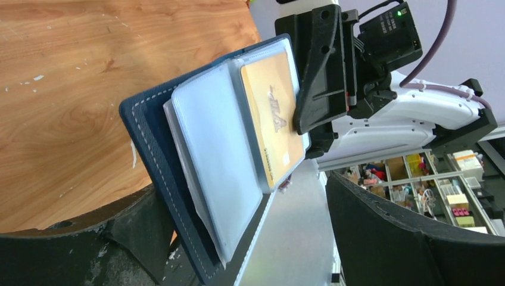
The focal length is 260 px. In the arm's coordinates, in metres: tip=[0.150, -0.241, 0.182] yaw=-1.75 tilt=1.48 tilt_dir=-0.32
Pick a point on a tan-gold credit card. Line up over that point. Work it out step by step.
Tan-gold credit card: at (265, 74)
Spot straight below the gripper: (240, 179)
Offset right in the picture ≈ -0.007 m (measured in the arm's xy plane; from this camera angle, the point appears right of the landing spot)
Offset up in the picture ≈ 0.068 m
Picture right, in the arm's axes = (cos(yaw), sin(yaw)) = (cos(-1.75), sin(-1.75)) = (-0.178, -0.984)
Picture up, in the arm's axes = (-sin(yaw), cos(yaw)) = (0.984, -0.178)
Move = offset right × picture right + offset up × picture up = -0.007 × (-0.178, -0.984) + 0.068 × (0.984, -0.178) = (0.068, -0.005) m
Goal = tip + move = (0.150, -0.241) + (0.068, -0.005) = (0.218, -0.246) m
Distance to move = √(0.068² + (-0.005)²) = 0.068 m
Already lined up (within 0.02 m)? 0.068 ≥ 0.02, so no
